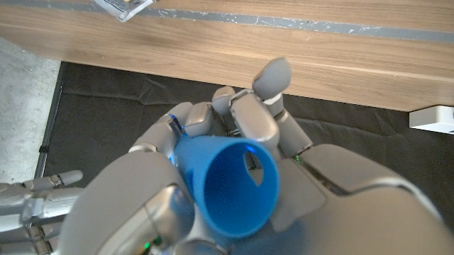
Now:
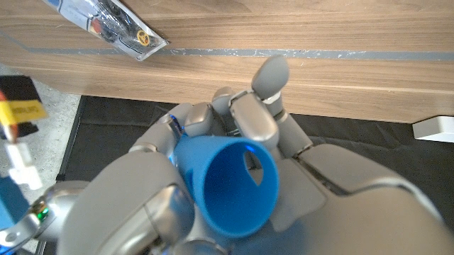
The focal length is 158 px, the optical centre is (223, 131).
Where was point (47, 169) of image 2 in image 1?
[29, 140]
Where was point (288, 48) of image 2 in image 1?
[295, 17]
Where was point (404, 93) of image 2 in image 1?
[410, 79]
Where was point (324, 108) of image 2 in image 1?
[324, 90]
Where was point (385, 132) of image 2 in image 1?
[381, 119]
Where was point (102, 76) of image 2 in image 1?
[81, 38]
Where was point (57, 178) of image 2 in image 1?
[41, 150]
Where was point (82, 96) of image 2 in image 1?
[62, 62]
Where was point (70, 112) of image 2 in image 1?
[50, 79]
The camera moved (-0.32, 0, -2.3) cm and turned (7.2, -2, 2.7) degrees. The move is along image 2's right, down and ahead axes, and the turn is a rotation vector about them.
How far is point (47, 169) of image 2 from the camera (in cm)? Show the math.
Same point in image 1: (29, 140)
Lens distortion: small
With the camera's turn undone = (29, 140) rotated by (-7.2, 2, -2.7) degrees = (40, 168)
Parallax in x = 40 − 47 = -7 px, too small to triangulate
Estimated depth ≈ 66.4 cm
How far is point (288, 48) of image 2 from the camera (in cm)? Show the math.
Same point in image 1: (295, 17)
Lens distortion: small, but non-square pixels can throw off triangulation
Estimated depth ≈ 29.0 cm
